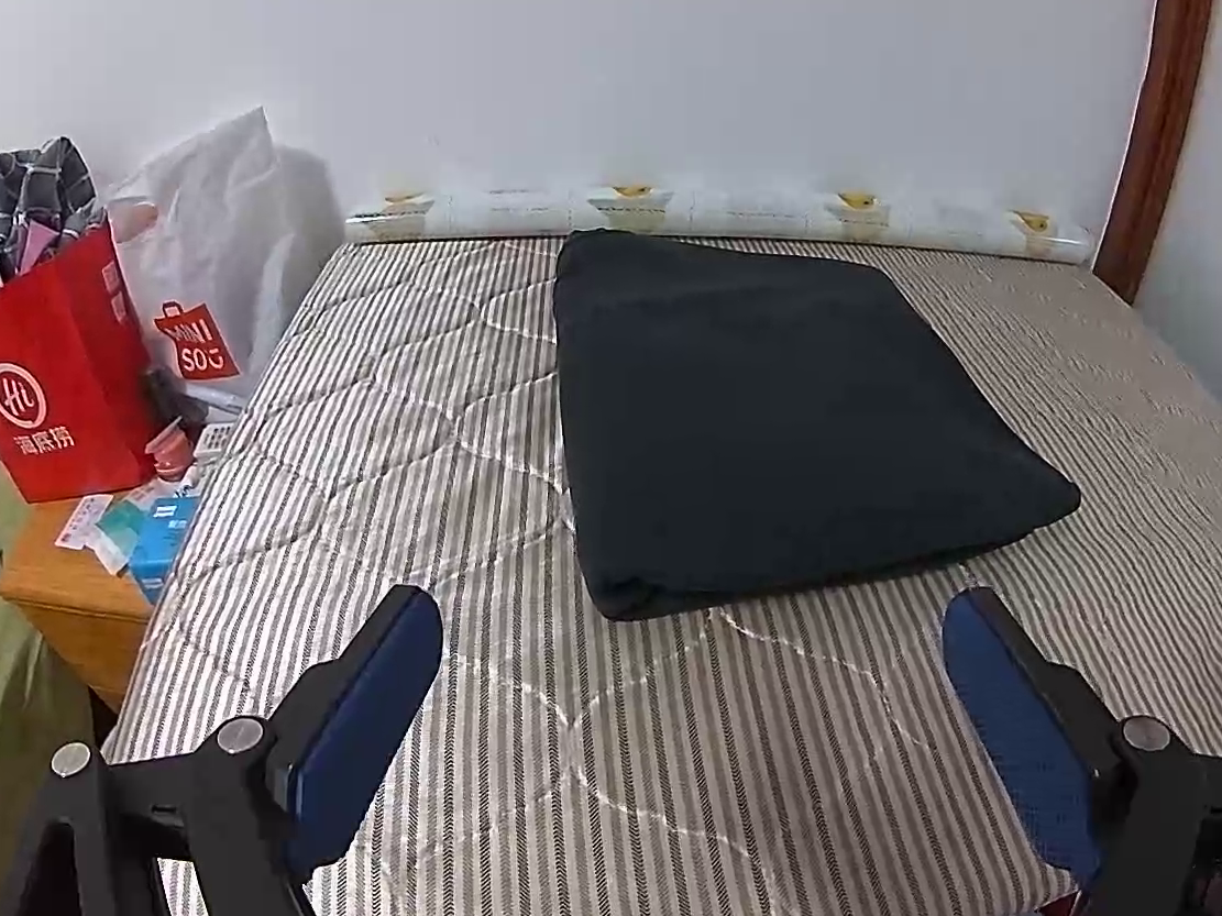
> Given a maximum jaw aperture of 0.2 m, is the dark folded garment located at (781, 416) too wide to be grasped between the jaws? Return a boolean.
true
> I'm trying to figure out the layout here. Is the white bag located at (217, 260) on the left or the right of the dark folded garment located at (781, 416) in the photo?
left
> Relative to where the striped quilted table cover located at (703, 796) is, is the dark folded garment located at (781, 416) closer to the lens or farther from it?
farther
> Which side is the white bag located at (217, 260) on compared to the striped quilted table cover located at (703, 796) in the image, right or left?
left
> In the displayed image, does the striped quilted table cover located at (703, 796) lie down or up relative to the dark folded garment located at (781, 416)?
down
